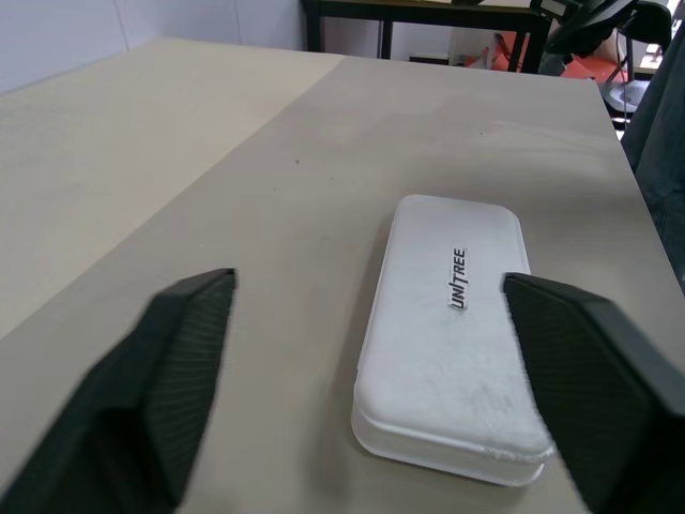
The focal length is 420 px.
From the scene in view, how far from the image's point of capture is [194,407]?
0.237 feet

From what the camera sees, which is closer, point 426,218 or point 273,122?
point 426,218

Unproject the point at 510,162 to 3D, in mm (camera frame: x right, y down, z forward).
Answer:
(164, -94, 411)

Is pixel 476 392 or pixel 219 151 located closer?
pixel 476 392

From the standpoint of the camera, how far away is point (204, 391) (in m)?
0.08

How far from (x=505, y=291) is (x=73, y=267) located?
27.2 cm

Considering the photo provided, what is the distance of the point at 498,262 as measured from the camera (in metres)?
0.25

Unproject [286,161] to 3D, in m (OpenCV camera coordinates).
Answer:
(-0.053, -0.092, 0.403)

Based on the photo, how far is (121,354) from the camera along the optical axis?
0.209 feet

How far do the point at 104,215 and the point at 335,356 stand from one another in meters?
0.23

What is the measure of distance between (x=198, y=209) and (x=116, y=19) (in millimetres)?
555

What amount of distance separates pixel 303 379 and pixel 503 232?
0.16 meters

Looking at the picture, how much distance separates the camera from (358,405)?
168mm

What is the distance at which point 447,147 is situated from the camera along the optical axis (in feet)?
1.42

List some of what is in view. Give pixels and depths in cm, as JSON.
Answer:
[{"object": "case", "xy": [450, 332], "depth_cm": 19.9}]

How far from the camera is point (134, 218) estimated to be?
0.32m

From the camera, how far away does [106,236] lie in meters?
0.30

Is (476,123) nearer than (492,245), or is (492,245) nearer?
(492,245)
